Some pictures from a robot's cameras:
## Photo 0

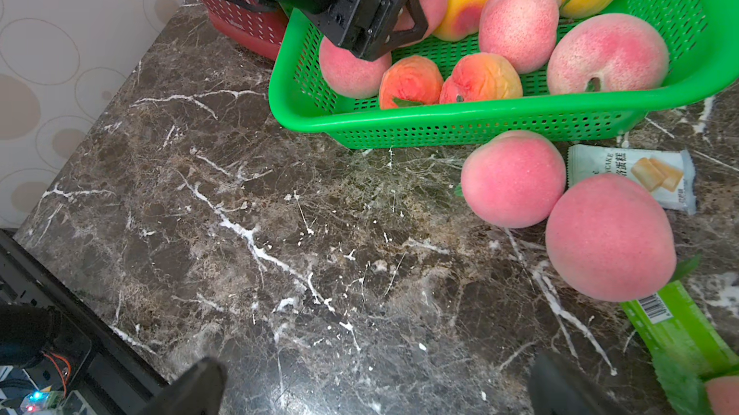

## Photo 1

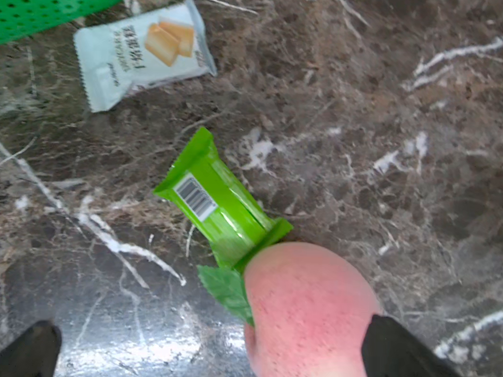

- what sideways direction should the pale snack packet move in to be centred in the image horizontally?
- Right.
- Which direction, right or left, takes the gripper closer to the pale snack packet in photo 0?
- Right.
